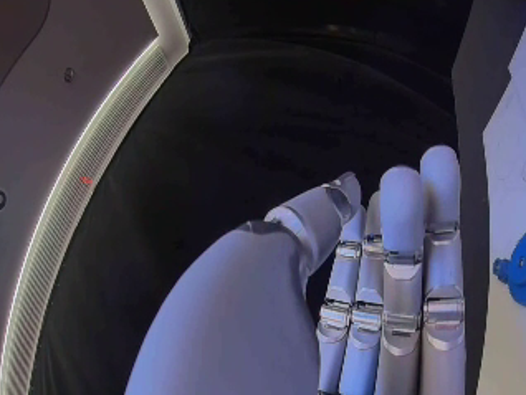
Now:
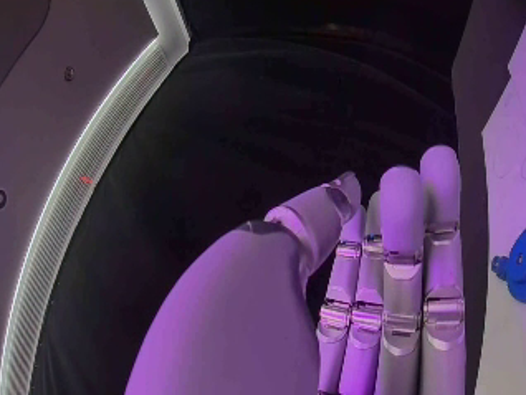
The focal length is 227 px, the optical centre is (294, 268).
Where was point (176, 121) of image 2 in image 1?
[176, 122]
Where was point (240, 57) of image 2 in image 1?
[240, 57]
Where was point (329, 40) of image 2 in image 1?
[330, 41]
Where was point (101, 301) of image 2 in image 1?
[101, 302]
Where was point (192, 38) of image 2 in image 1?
[192, 39]
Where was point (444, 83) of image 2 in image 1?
[444, 84]
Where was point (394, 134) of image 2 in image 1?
[394, 135]
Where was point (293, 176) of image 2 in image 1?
[293, 177]
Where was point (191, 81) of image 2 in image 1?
[191, 82]
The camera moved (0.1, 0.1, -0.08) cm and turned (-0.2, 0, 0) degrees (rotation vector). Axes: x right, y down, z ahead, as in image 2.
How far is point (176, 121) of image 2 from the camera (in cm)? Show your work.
Same point in image 1: (176, 122)
Lens distortion: too large to triangulate
Estimated depth ≈ 87.3 cm
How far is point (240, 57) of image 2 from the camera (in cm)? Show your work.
Same point in image 1: (240, 57)
Lens distortion: too large to triangulate
Estimated depth ≈ 91.9 cm
